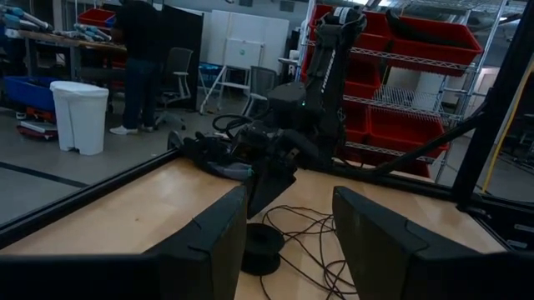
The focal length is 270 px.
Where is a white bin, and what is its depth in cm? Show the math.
Pixel: (80, 98)
Edges: (73, 148), (79, 83)
Size in the image = sqrt((79 - 73)^2 + (148 - 83)^2) = 65 px
Real size ≈ 58.5 cm
Distance = focal length * real size / size in the image = 270 * 58.5 / 65 = 243.0 cm
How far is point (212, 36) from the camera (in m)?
4.51
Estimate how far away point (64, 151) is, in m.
2.41
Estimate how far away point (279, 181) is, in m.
0.41
